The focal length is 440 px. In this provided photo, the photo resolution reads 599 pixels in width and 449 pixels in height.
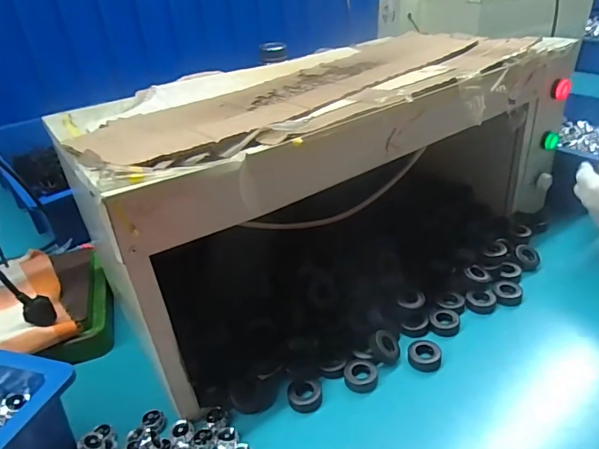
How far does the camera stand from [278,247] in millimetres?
572

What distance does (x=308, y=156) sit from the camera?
0.43m

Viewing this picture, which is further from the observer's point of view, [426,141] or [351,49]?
[351,49]

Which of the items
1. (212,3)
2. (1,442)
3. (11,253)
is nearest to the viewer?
(1,442)

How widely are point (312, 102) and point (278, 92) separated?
0.07 metres

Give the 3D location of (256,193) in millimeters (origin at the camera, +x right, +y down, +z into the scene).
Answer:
(-40, -28, 408)

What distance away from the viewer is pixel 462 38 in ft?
2.33

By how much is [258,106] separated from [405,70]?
21.7 cm

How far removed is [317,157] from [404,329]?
0.26 m

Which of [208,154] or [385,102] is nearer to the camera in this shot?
[208,154]

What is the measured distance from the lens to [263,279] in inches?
21.87

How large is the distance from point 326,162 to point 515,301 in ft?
1.12

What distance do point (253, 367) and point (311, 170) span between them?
237mm

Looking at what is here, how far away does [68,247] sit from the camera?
32.01 inches

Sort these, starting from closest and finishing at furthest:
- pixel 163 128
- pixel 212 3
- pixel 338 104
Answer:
pixel 163 128 → pixel 338 104 → pixel 212 3

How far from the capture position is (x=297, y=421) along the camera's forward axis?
47.0 cm

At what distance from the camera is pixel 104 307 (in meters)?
0.62

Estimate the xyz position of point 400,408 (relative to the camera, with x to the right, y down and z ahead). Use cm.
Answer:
(11.4, 20.9, 50.3)

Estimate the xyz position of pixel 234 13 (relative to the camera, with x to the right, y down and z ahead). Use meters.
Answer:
(-0.107, -0.347, 0.730)

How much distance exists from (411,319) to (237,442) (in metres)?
0.26

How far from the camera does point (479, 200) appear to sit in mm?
768

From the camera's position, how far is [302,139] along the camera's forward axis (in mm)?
426

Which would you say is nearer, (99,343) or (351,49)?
(99,343)
